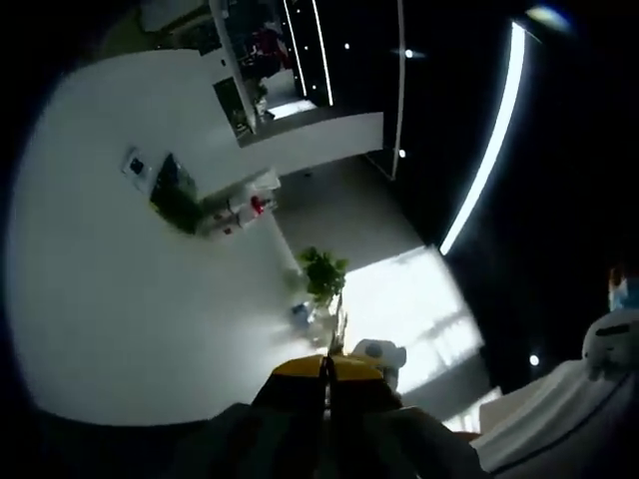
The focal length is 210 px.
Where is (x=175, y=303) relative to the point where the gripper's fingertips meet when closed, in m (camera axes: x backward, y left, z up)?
(-0.107, 0.210, -0.009)

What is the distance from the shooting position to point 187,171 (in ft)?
1.151

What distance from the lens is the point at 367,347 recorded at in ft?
0.894

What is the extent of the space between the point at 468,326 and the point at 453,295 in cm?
49.7

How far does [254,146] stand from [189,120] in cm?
230.2

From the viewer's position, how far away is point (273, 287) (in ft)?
2.664

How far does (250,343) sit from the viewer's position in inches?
16.59

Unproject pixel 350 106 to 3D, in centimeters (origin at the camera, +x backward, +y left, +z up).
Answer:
(-251.1, -31.9, 229.0)

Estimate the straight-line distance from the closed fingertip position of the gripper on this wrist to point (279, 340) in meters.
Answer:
0.574

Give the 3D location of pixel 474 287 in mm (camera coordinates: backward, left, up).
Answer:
(-2502, -2088, -391)

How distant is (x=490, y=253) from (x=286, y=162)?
9.734 ft

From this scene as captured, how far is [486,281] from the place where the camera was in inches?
89.56

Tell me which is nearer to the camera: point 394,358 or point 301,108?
point 394,358

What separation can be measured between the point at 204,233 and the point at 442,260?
3.031m

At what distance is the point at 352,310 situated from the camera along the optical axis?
8.350ft

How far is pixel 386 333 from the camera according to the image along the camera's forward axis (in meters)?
2.392

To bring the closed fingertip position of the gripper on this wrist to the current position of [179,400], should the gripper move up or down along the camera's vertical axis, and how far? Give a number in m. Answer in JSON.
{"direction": "down", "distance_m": 0.112}

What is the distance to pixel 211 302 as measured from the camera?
0.330 meters

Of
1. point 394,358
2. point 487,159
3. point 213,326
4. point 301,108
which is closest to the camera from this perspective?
point 394,358

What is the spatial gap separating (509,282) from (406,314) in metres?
1.411

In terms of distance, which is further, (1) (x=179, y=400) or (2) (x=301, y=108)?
(2) (x=301, y=108)

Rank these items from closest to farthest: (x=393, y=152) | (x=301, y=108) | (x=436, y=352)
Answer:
(x=436, y=352), (x=393, y=152), (x=301, y=108)

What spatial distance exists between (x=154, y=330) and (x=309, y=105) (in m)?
6.206

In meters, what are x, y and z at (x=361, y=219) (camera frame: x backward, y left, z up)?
(-3.107, -0.488, 0.624)

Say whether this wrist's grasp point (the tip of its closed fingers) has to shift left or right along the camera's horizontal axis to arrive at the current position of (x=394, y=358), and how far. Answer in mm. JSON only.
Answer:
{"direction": "right", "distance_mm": 93}

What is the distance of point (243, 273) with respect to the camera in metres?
0.545
